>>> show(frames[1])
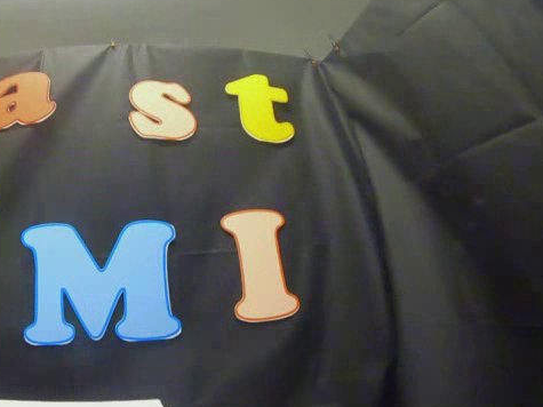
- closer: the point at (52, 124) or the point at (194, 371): The point at (194, 371)
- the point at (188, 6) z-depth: 77.4 inches
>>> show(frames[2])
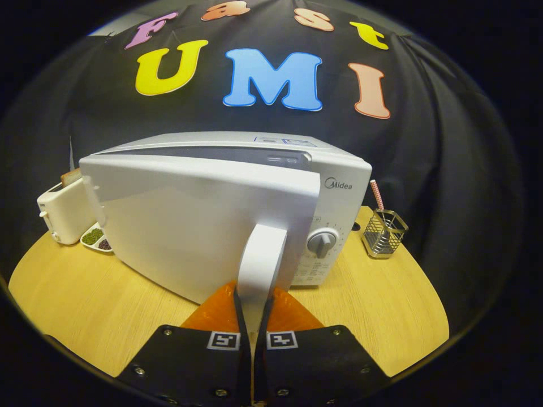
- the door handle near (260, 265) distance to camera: 4.1 inches
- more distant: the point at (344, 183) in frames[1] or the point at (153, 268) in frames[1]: The point at (344, 183) in frames[1]
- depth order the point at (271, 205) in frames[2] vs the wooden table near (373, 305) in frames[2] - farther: The wooden table near (373, 305) in frames[2]
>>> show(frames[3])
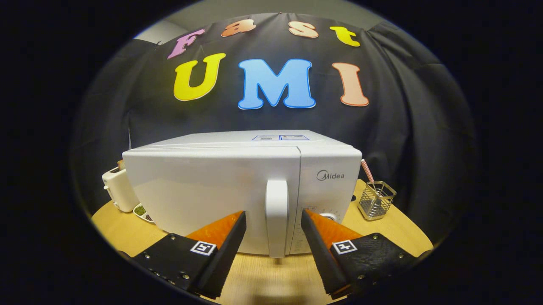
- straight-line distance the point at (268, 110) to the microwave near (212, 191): 20.3 inches
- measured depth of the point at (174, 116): 22.0 inches
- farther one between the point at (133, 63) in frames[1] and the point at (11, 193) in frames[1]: The point at (133, 63) in frames[1]
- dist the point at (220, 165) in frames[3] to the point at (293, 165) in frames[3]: 2.8 inches
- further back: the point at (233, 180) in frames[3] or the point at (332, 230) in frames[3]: The point at (233, 180) in frames[3]
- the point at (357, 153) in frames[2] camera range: 24.3 inches
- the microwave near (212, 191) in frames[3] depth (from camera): 5.5 inches
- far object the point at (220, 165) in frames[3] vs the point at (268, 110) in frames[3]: The point at (268, 110) in frames[3]
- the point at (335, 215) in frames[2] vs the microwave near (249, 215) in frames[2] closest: The microwave near (249, 215) in frames[2]
